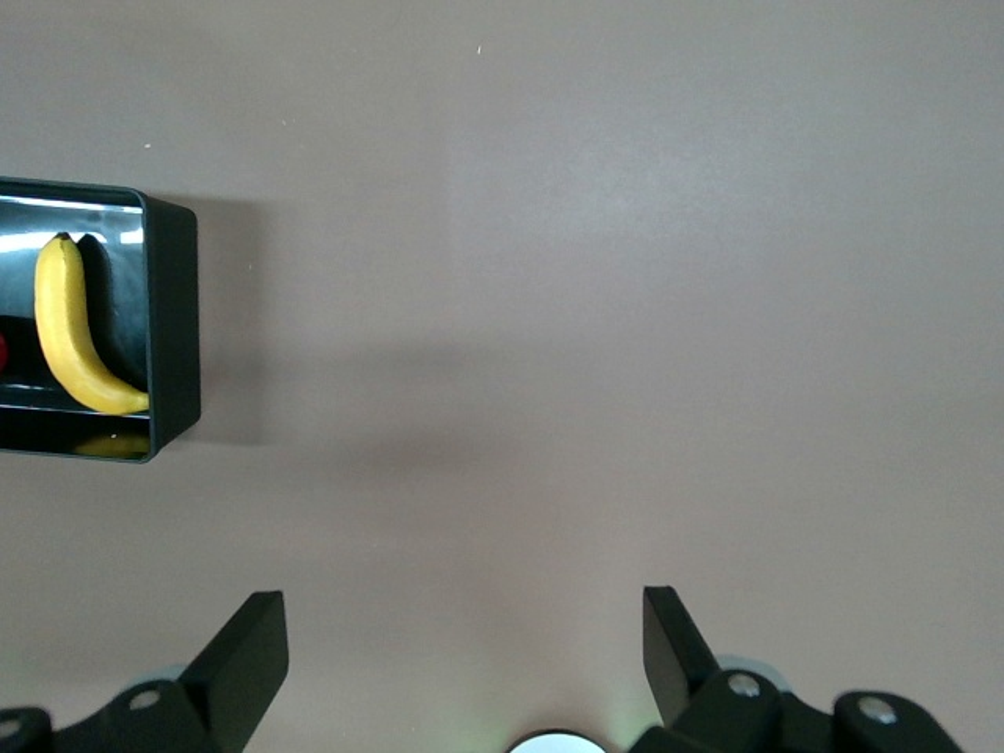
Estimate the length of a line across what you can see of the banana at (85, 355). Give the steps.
True span ≈ 16.5 cm
Edge pixels: (38, 254), (113, 414)
Apparent span = √((113 − 38)² + (414 − 254)²) = 177 px
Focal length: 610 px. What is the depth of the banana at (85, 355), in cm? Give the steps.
Distance from the camera = focal length × true span ÷ apparent span = 610 × 16.5 ÷ 177 = 56.9 cm
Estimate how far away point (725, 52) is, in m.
0.554
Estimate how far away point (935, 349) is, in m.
0.600
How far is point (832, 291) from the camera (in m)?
0.593
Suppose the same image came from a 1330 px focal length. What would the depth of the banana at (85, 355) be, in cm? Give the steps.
Distance from the camera = focal length × true span ÷ apparent span = 1330 × 16.5 ÷ 177 = 124.0 cm
